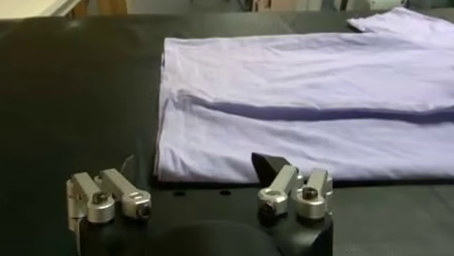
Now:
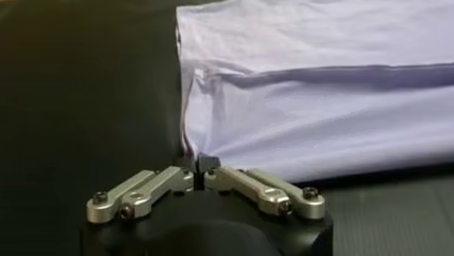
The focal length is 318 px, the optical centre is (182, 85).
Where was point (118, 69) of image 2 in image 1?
[103, 107]
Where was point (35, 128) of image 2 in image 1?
[12, 156]
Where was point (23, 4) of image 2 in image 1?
[24, 28]
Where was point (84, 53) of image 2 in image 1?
[73, 87]
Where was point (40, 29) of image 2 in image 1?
[35, 56]
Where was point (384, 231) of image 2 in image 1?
out of view
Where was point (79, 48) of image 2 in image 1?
[69, 81]
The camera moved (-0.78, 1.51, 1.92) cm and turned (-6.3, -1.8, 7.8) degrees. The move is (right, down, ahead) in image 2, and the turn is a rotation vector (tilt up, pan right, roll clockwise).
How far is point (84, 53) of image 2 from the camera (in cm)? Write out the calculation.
Match in image 1: (73, 87)
Lens distortion: small
With the camera's turn undone = (73, 87) rotated by (6.3, 1.8, -7.8) degrees = (83, 66)
Disparity in y = 66 − 53 = 13 px
Pixels from centre = 66 − 85 = -19 px
Depth = (focal length × move down − pixels from centre × move ahead) / disparity = (318 × 1.51 − (-19) × 1.92) / 13 = (480.18 − (-36.48)) / 13 = 516.66 / 13 = 39.7 cm
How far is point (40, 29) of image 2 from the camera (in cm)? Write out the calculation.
Match in image 1: (35, 56)
Lens distortion: small
With the camera's turn undone = (35, 56) rotated by (6.3, 1.8, -7.8) degrees = (40, 41)
Disparity in y = 41 − 29 = 12 px
Pixels from centre = 41 − 85 = -44 px
Depth = (focal length × move down − pixels from centre × move ahead) / disparity = (318 × 1.51 − (-44) × 1.92) / 12 = (480.18 − (-84.48)) / 12 = 564.66 / 12 = 47.1 cm
